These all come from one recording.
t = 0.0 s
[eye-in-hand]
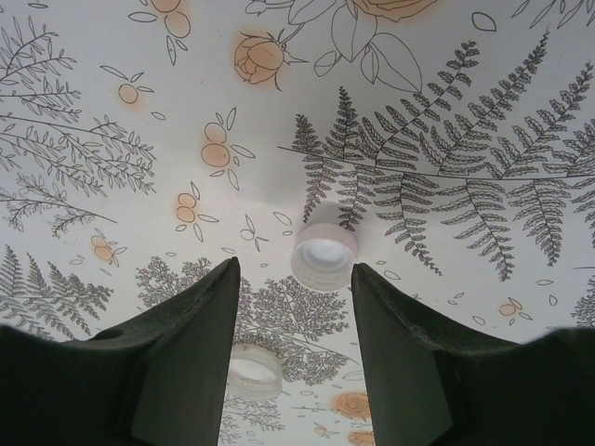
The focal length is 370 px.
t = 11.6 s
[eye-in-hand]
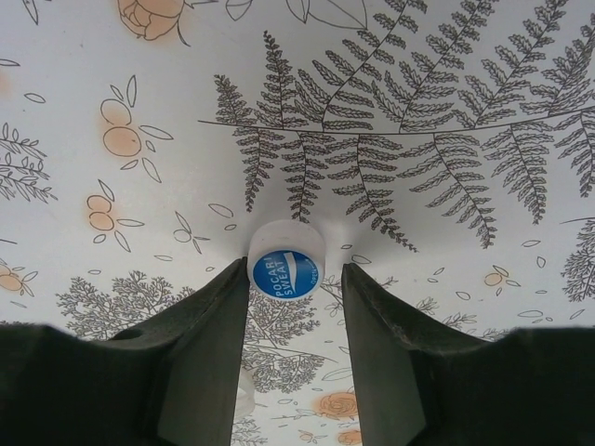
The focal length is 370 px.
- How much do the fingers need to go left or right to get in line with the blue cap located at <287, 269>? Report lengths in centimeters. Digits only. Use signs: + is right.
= -0.3
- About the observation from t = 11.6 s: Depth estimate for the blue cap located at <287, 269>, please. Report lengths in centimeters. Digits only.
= 13.4
